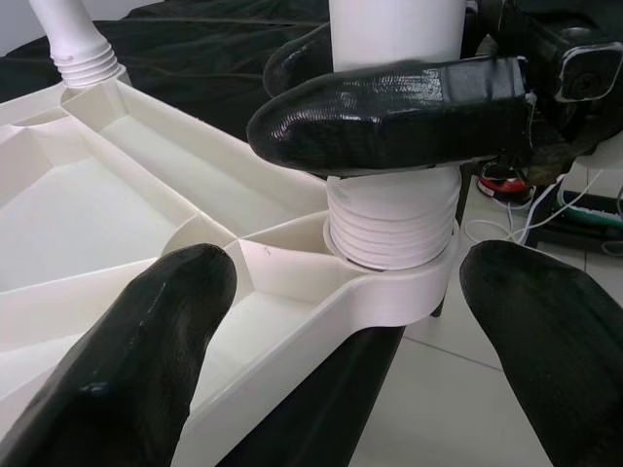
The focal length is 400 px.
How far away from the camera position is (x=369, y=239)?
14.9 centimetres

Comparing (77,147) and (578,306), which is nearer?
(578,306)

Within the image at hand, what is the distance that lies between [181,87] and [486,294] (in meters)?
0.40

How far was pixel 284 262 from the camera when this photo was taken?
0.17 metres

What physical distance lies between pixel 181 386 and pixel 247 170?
18.7 centimetres

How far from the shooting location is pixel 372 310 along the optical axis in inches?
6.36

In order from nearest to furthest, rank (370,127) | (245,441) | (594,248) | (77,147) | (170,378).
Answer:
(170,378), (370,127), (245,441), (77,147), (594,248)

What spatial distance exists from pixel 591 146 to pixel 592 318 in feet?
0.18

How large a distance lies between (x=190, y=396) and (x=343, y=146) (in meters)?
0.06

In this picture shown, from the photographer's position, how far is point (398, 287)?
15.2 centimetres

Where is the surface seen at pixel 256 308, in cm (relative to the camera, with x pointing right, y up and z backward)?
(-2.3, -3.4, -17.7)

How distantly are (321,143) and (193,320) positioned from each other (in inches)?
1.92

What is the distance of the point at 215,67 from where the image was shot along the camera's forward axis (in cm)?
45.0

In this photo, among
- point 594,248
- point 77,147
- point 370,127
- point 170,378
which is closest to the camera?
point 170,378

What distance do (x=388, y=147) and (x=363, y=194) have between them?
51 mm

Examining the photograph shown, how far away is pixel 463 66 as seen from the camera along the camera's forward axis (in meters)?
0.08

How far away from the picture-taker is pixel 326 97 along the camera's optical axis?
0.295ft

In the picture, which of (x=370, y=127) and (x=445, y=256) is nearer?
(x=370, y=127)

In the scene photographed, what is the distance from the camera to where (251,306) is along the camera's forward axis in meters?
0.18

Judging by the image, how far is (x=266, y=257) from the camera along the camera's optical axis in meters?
0.17

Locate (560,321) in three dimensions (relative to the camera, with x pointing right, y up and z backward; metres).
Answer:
(0.043, -0.015, -0.067)

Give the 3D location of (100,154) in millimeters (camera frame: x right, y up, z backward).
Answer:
(-147, 56, -279)
